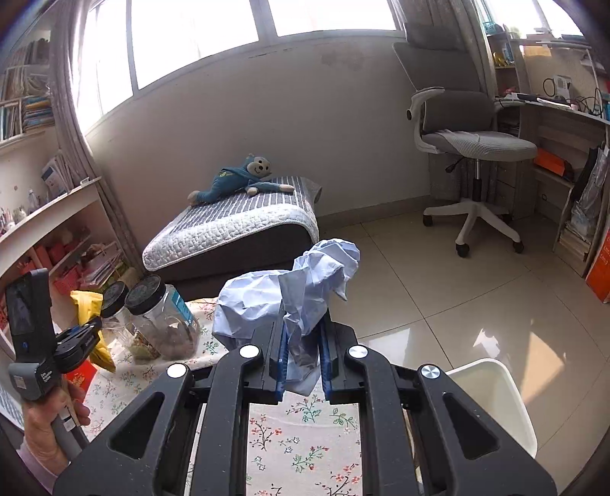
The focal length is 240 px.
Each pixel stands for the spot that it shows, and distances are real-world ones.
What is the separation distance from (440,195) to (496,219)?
1.372 ft

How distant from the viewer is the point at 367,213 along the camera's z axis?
1.274 meters

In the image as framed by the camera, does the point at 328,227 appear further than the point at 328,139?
Yes

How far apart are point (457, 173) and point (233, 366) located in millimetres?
1397

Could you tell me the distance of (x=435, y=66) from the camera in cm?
75.1

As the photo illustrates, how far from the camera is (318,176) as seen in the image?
116.9 cm

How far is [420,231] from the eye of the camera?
3.548ft

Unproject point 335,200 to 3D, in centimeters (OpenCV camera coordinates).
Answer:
(16.3, -26.5, 124.1)

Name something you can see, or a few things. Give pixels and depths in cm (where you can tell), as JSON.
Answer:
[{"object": "office chair", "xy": [473, 153], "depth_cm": 60.6}, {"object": "white bin", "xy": [496, 400]}, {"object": "yellow wrapper", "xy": [89, 308]}, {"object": "floral tablecloth", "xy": [305, 450], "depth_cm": 22.3}, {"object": "crumpled pale blue paper", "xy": [289, 293], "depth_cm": 9.5}]

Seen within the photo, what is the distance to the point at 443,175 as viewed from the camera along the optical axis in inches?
43.52

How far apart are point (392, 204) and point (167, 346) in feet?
4.095

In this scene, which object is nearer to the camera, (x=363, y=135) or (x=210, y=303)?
(x=210, y=303)

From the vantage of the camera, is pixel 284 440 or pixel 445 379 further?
pixel 284 440

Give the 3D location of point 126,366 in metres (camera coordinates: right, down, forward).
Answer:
(-0.405, 0.264, 0.368)

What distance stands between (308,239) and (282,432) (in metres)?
0.464

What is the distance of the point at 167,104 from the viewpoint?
885mm

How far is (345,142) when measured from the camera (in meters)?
1.088

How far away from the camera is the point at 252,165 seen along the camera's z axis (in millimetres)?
862
